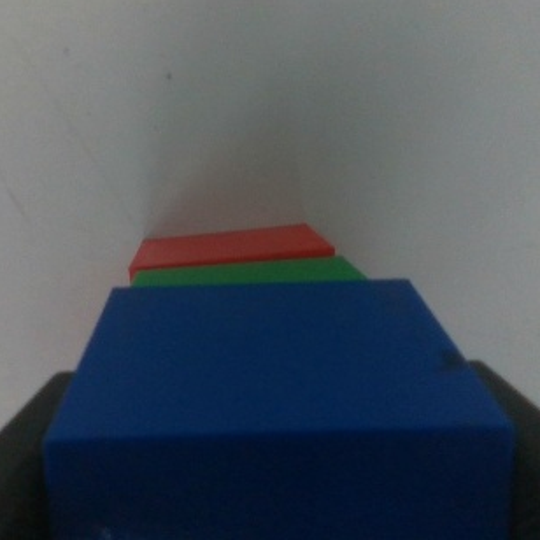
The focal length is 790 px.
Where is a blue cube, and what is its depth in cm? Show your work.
Position in the image: (274, 400)
Edge pixels: (58, 411), (502, 411)
Size in pixels = 502 - 58 = 444 px
Actual size: about 5.4 cm
Distance from the camera = focal length * actual size / size in pixels = 790 * 5.4 / 444 = 9.6 cm
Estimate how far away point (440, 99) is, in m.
0.232
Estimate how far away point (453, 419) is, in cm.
9.7
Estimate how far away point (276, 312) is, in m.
0.136
